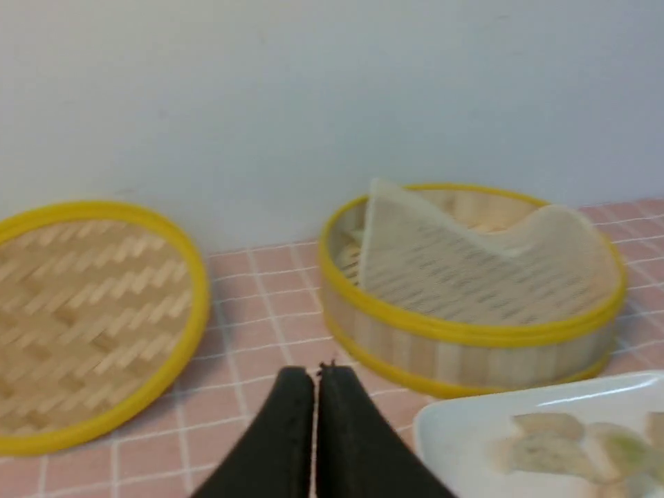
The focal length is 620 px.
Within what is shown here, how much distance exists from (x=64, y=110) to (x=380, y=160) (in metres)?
0.312

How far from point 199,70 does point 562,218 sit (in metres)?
0.363

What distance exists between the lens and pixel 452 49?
62.0 centimetres

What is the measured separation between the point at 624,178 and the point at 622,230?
0.236 feet

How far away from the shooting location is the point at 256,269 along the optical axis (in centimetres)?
64.7

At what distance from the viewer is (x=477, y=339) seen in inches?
18.02

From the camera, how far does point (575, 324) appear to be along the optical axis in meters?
0.465

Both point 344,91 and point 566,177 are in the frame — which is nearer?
point 344,91

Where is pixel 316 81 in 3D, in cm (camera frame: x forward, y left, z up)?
(60.2, 1.5, 16.1)

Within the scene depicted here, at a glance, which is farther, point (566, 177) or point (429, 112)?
point (566, 177)

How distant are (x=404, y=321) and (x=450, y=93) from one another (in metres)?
0.282

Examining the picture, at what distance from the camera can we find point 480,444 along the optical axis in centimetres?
44.2

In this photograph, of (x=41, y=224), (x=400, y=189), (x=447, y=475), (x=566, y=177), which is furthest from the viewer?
(x=566, y=177)

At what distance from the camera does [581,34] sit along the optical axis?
2.125 feet

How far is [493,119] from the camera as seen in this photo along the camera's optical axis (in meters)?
0.673

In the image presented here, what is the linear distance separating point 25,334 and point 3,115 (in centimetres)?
19.5

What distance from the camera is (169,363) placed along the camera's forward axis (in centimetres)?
46.0

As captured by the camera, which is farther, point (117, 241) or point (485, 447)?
point (117, 241)

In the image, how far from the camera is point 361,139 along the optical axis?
25.43 inches

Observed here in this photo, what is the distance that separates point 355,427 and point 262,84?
0.536m

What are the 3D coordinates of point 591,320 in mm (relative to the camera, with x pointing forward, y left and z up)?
(472, -191, -53)

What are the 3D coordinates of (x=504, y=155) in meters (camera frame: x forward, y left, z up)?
(0.699, -0.189, 0.103)

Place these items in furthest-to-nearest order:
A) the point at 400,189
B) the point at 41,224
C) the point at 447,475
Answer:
the point at 400,189
the point at 41,224
the point at 447,475
